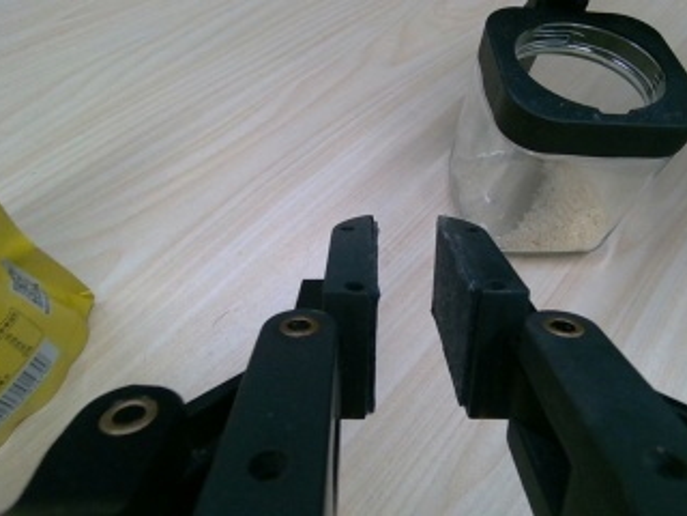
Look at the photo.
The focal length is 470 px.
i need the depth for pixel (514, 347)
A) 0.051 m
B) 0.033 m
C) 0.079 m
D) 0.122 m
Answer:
C
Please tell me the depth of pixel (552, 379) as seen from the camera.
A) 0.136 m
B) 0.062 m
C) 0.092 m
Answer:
B
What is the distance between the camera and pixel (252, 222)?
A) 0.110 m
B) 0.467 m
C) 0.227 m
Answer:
C
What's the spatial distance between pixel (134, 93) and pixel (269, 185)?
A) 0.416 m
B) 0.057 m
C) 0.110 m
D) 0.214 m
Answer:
C
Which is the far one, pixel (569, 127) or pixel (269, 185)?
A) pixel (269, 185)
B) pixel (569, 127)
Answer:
A
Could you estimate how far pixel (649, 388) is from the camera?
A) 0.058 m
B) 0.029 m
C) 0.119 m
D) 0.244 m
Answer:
A
